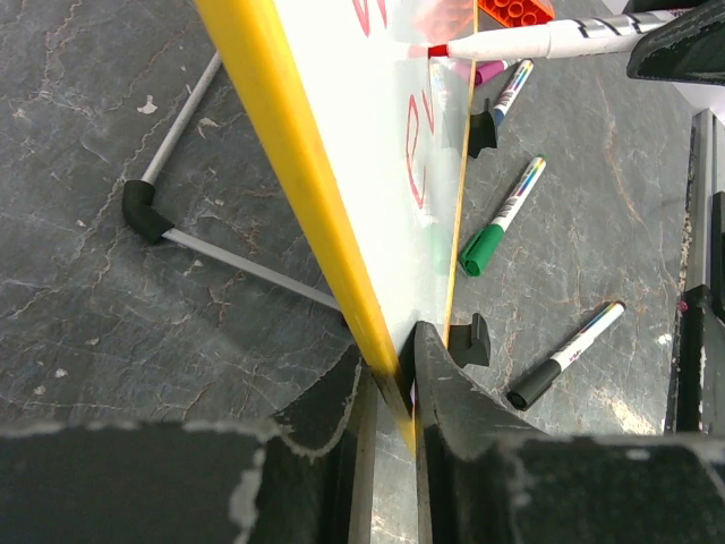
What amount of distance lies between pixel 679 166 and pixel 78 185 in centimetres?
57.0

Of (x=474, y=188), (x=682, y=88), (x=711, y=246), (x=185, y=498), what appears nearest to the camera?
(x=185, y=498)

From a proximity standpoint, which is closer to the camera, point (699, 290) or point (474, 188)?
point (474, 188)

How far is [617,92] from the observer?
50.9cm

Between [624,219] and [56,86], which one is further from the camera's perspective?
[624,219]

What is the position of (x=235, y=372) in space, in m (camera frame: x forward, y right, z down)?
(0.193, -0.048, 0.039)

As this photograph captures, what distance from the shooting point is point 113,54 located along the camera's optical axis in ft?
0.733

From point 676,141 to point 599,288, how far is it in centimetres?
33.0

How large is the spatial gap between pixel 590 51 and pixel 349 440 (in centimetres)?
13.2

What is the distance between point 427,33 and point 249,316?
126 mm

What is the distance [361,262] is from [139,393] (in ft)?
0.418

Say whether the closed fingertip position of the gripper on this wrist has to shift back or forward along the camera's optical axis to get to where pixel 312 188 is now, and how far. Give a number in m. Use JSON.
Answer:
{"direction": "back", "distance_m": 0.085}

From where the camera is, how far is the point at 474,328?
0.743 feet

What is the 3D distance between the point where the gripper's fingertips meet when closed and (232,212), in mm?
108

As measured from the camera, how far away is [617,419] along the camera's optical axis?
293 mm

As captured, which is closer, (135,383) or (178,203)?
(135,383)

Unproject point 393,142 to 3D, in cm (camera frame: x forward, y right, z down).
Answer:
(10.2, 0.7, -2.7)

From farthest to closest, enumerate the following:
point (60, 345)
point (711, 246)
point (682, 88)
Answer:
1. point (682, 88)
2. point (711, 246)
3. point (60, 345)

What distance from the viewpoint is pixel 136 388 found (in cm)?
17.4

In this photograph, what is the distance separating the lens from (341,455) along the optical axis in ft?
0.201

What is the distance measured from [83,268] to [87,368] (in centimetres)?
3.7

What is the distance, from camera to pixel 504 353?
0.268 m

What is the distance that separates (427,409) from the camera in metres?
0.085

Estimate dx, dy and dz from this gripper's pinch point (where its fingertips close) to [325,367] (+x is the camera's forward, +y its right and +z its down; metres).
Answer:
(0.063, -0.026, 0.022)

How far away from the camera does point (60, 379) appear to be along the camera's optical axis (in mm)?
165

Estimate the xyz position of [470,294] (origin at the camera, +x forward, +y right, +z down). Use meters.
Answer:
(0.272, 0.061, 0.012)

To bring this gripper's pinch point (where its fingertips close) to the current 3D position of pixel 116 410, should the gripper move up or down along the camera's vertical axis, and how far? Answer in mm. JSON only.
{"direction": "down", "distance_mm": 27}
